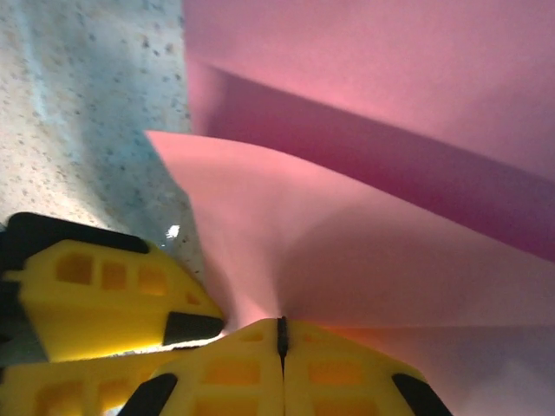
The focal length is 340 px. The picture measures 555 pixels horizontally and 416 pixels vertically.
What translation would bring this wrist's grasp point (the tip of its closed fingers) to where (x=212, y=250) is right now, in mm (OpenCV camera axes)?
(-22, -23, 12)

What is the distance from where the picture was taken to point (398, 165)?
2.38 inches

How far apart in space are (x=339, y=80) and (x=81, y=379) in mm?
86

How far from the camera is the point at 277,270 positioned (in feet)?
0.29

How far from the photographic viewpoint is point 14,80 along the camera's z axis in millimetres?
148

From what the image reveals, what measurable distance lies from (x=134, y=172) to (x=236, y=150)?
0.05 m

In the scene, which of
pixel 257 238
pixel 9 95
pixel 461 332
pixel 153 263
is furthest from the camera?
pixel 9 95

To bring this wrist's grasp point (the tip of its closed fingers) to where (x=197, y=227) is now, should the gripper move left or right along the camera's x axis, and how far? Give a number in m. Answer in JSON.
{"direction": "left", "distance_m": 0.026}

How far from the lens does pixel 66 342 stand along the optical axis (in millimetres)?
100

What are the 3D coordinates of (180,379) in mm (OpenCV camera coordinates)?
(-18, 30, 61)

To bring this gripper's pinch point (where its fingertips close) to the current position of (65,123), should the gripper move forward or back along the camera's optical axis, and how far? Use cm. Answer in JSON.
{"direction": "forward", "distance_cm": 4.2}

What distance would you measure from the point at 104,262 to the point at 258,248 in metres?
0.05

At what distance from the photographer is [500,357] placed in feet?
0.21

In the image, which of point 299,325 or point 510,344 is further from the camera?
point 299,325

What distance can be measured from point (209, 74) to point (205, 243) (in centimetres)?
5.1

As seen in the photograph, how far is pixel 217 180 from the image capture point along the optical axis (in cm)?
9.1

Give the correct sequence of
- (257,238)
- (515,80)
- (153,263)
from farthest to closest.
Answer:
(153,263) > (257,238) > (515,80)

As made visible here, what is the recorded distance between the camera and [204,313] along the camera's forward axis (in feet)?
0.37

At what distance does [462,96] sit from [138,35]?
0.08m

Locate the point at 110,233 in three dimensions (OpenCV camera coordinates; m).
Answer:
(-0.054, 0.007, 0.108)

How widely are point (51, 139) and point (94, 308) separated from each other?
9.7cm

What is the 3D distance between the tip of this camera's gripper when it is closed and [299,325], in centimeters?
1.2

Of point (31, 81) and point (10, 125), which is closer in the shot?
point (31, 81)

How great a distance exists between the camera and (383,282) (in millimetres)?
73

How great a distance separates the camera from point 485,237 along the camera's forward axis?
0.06m

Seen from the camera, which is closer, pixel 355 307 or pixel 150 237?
pixel 355 307

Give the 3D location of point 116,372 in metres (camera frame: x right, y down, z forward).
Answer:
(-0.041, 0.040, 0.084)
